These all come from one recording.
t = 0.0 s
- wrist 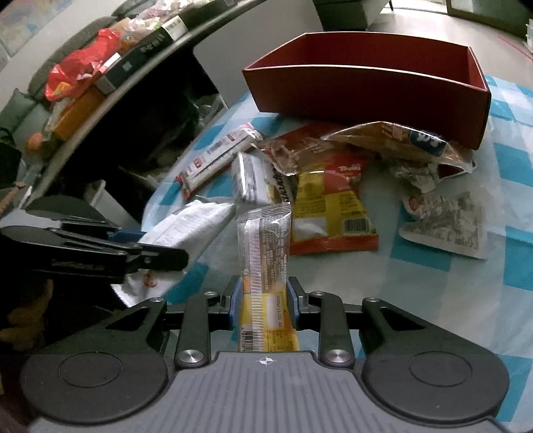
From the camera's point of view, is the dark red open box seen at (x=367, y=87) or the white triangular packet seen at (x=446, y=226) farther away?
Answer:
The dark red open box.
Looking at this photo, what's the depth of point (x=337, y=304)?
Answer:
87 mm.
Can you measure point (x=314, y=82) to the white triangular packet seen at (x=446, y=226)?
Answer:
202 mm.
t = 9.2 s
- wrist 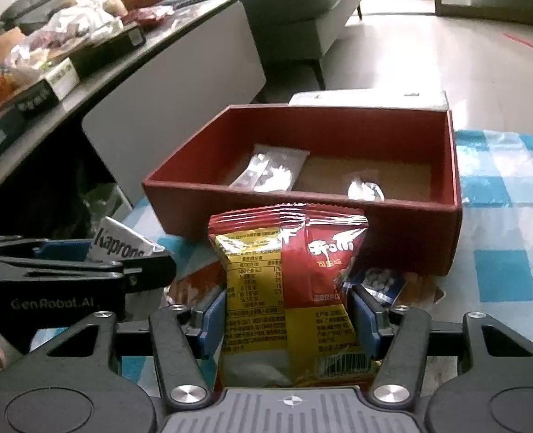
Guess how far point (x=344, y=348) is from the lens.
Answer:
111 mm.
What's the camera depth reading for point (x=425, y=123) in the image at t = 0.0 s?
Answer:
193 mm.
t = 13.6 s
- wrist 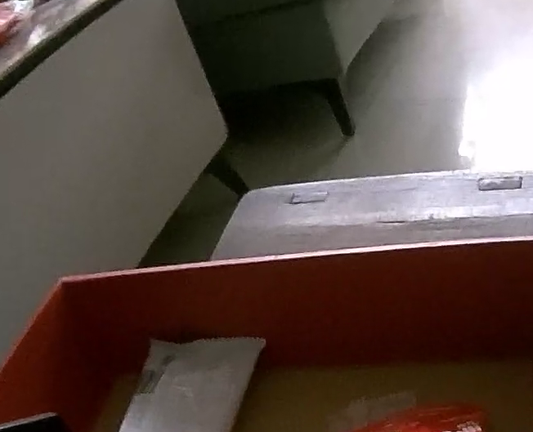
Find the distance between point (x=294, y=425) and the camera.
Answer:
281 mm.
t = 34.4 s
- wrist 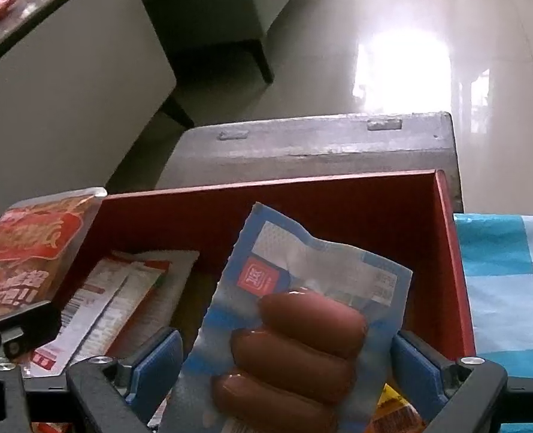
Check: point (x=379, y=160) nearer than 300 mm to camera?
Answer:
No.
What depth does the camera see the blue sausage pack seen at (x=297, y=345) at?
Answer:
126 mm.
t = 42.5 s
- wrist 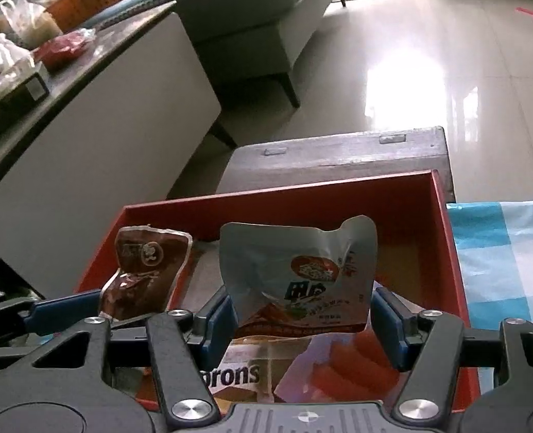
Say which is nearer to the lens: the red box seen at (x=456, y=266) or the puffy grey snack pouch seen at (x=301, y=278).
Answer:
The puffy grey snack pouch.
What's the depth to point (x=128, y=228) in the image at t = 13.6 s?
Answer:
715 mm.
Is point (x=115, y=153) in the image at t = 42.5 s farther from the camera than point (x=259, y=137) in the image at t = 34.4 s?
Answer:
Yes.
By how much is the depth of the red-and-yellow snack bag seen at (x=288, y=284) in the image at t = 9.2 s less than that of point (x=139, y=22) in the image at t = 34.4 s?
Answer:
580 mm.
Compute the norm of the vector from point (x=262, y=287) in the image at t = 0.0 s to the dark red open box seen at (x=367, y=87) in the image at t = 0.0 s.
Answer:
213 mm.
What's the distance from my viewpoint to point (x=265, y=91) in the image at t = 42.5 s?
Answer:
1108 mm.
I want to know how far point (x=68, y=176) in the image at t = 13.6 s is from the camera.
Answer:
632 mm.
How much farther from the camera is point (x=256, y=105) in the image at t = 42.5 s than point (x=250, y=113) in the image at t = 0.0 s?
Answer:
707 mm.
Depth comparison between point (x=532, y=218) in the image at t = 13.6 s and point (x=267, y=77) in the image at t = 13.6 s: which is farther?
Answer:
Point (x=267, y=77) in the image at t = 13.6 s.
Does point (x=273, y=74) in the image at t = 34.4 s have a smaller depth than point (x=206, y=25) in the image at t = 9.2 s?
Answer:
No.
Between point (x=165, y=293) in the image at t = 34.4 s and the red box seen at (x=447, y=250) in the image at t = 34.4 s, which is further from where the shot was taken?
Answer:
Point (x=165, y=293) in the image at t = 34.4 s.
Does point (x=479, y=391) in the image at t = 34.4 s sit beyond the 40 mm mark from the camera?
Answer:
Yes.
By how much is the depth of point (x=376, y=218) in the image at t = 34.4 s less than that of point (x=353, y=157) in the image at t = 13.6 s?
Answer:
705 mm.
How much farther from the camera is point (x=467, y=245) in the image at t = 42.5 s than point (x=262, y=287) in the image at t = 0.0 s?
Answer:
140 mm.
